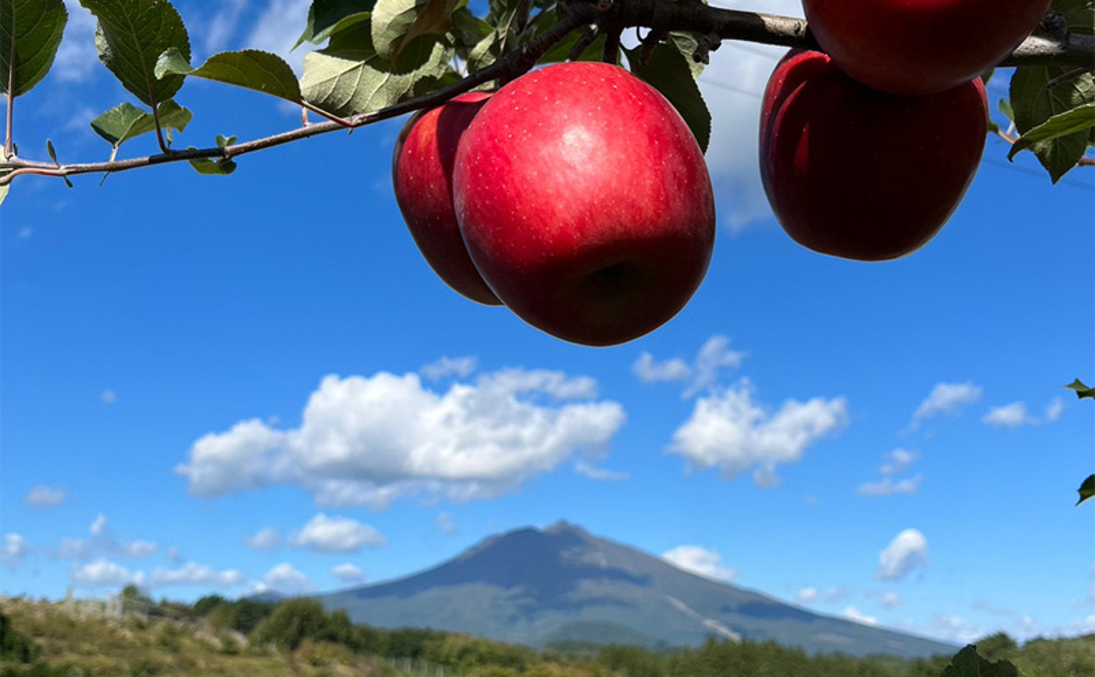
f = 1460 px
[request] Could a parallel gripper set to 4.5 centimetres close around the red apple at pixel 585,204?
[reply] no
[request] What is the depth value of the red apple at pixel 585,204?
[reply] 47 centimetres
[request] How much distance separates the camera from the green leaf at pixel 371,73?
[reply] 55 centimetres
